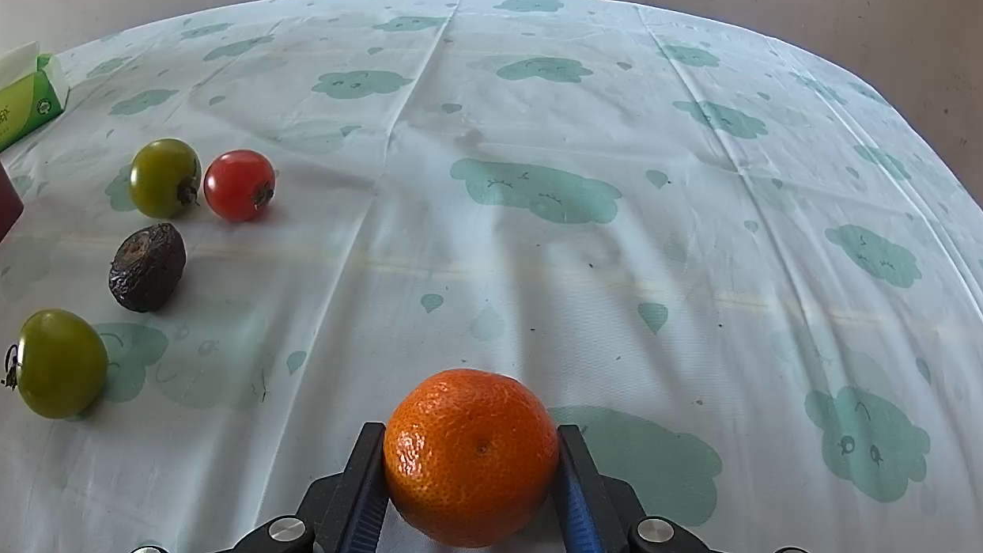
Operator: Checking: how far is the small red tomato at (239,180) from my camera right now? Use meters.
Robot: 0.175 meters
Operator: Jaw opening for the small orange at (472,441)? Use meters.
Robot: 0.037 meters
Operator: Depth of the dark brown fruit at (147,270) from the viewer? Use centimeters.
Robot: 14.6 centimeters
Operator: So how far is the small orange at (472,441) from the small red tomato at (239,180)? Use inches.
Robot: 5.7 inches
